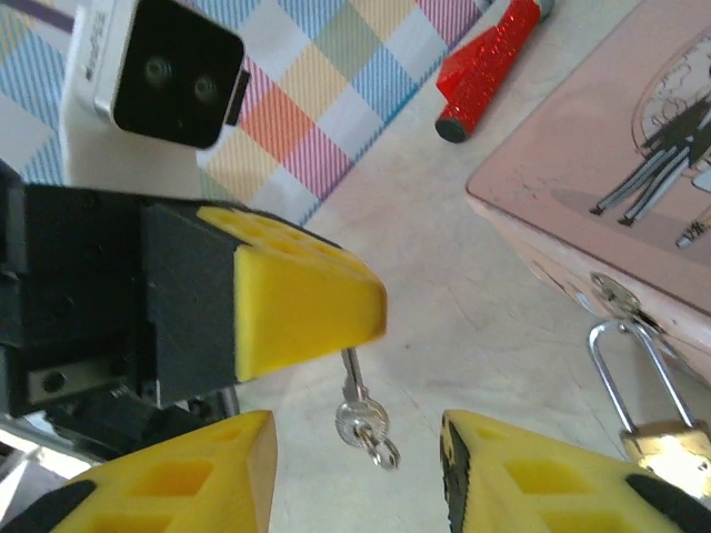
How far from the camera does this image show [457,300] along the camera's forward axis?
335mm

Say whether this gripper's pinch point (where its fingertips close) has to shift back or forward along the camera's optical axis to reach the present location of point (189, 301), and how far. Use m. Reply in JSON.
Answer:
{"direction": "forward", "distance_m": 0.024}

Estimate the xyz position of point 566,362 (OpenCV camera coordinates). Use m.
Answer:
(0.120, 0.053, 0.242)

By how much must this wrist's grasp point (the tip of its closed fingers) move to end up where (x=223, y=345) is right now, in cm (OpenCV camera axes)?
(-3.3, -1.5, 1.7)

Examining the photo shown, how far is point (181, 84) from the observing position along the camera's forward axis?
5.50 inches

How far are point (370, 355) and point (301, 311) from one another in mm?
269

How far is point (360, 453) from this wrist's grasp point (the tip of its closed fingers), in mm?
239

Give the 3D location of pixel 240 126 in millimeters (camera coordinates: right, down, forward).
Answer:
(-170, -220, 675)

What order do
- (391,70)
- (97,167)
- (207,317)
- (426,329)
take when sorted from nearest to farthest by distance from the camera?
(207,317) < (97,167) < (426,329) < (391,70)

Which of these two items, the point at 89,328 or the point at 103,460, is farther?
the point at 103,460

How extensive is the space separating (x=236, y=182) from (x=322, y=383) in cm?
41.7

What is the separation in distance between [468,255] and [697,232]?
0.215 metres

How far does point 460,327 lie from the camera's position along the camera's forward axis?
1.036 ft

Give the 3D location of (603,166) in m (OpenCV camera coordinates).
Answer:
(0.112, -0.045, 0.191)

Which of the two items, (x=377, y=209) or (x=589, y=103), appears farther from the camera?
(x=377, y=209)

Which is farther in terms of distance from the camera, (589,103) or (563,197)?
(589,103)

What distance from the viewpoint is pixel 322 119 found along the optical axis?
0.717 m

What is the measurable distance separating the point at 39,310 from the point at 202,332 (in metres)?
0.045

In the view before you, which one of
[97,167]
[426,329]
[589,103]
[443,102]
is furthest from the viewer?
[443,102]

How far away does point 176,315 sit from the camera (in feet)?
0.394

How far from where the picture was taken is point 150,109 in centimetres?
13.5

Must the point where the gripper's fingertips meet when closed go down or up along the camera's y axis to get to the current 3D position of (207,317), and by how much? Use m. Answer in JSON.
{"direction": "up", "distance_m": 0.022}

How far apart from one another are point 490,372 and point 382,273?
181 mm

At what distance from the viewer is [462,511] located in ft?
0.251

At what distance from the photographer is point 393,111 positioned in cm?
75.7

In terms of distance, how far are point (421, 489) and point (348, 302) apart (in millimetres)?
196

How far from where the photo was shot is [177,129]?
14.5 centimetres
